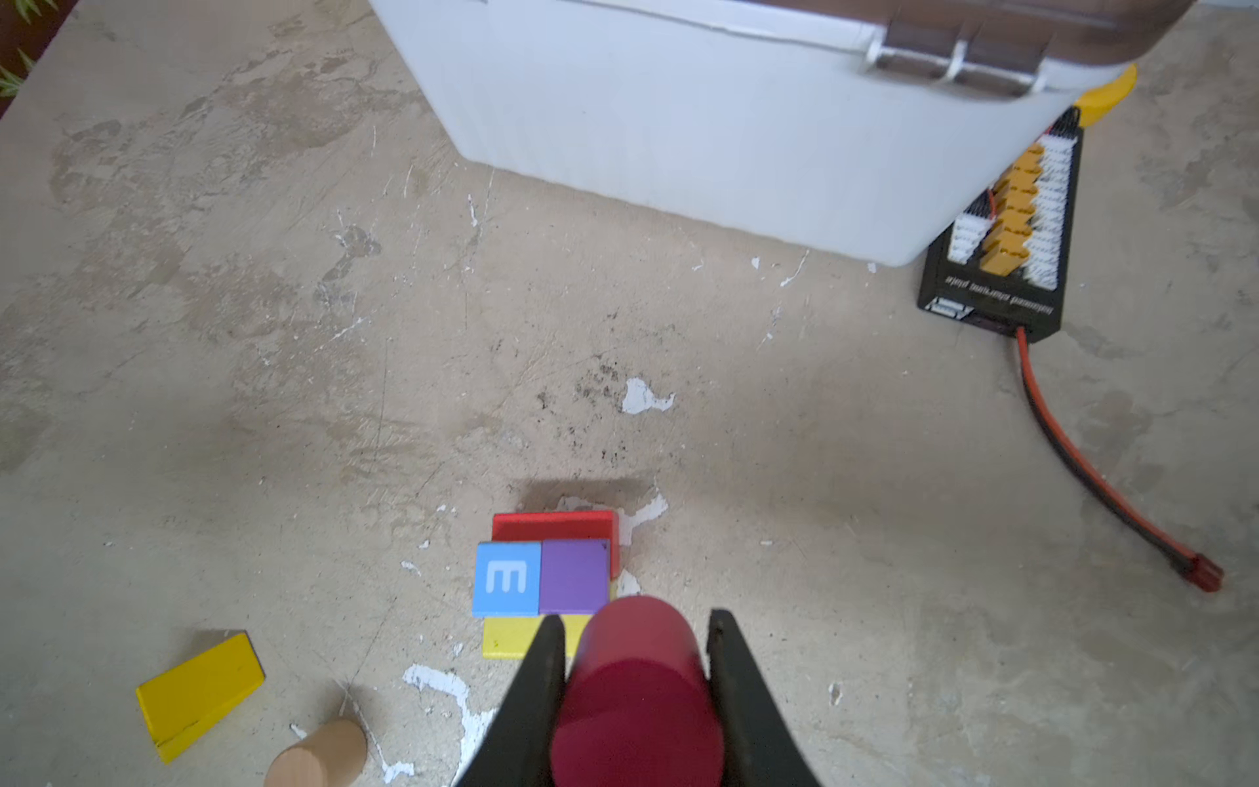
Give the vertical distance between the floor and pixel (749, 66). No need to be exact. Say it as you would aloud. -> eleven centimetres
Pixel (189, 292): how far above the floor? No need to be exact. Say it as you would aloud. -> zero centimetres
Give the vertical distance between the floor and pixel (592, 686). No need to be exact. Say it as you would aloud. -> seventeen centimetres
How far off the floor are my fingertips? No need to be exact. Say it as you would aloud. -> fifteen centimetres
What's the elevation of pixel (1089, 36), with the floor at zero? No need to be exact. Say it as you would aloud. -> fourteen centimetres
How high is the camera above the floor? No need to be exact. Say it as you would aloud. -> twenty-five centimetres
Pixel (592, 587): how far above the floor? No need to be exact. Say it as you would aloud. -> four centimetres
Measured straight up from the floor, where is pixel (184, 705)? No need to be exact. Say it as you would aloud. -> two centimetres
